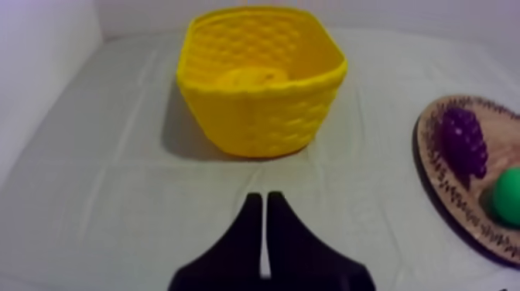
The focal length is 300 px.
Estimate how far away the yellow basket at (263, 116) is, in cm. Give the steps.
Physical size ≈ 17.6 cm
Edges: (176, 82), (342, 82)
Size in pixels = 342 - 176 = 166 px
Distance from the camera = focal length × physical size / size in pixels = 300 × 17.6 / 166 = 31.8 cm
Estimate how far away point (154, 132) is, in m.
0.420
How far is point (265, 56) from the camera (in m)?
0.492
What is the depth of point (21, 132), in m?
0.404
